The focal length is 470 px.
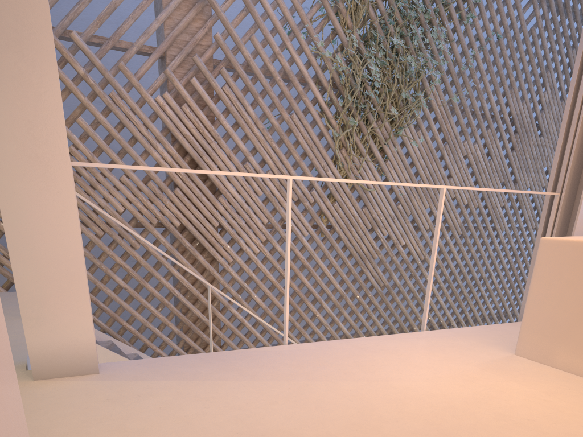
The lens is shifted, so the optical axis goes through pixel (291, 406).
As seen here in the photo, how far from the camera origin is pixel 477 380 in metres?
1.23

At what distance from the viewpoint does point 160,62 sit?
7.72 ft

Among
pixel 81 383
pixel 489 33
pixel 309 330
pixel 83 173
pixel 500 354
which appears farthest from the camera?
pixel 309 330

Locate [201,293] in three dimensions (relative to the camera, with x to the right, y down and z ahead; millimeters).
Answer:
(-534, -676, 2790)

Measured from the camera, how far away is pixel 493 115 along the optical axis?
3540 millimetres

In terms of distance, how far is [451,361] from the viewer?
4.55 feet

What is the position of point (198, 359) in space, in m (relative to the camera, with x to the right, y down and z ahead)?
(-0.26, -0.13, 1.33)

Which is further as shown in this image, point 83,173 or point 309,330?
point 309,330

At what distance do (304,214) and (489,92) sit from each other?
1700 millimetres

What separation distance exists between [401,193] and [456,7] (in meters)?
1.16

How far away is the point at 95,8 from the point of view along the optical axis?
10.5 feet

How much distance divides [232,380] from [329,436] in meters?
0.37

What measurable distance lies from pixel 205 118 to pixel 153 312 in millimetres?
1021

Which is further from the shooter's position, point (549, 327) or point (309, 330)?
point (309, 330)

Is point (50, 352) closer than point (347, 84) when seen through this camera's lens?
Yes

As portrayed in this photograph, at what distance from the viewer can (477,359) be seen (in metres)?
1.41

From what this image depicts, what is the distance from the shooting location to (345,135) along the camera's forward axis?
9.35ft

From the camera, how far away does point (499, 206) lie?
3.76 metres

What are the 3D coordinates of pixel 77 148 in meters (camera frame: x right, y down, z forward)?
(-1.00, -1.21, 2.19)

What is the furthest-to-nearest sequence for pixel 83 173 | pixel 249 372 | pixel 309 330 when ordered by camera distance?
1. pixel 309 330
2. pixel 83 173
3. pixel 249 372

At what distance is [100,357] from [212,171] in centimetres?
105

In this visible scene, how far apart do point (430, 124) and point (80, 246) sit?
2.93 metres

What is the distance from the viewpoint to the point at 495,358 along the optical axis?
4.69 feet
